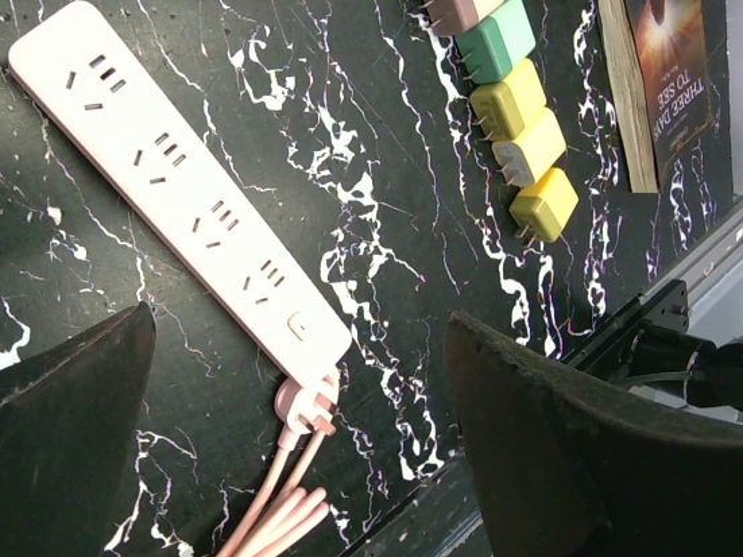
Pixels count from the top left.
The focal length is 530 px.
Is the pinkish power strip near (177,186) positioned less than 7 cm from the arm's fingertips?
No.

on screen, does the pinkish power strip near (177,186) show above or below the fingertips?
Above.

